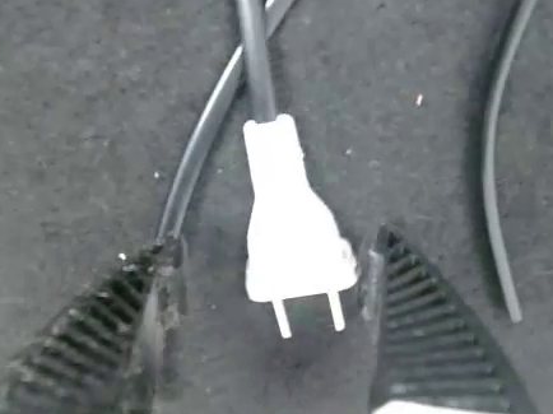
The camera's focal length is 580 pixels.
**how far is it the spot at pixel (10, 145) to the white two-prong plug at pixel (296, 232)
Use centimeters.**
6.4 centimeters

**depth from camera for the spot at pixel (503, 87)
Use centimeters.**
12.2 centimeters

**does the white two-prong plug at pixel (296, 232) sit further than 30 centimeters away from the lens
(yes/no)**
No

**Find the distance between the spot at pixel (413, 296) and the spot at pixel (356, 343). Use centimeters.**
4.7 centimeters

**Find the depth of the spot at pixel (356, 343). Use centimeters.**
15.1 centimeters

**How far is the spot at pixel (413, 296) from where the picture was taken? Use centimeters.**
10.7 centimeters

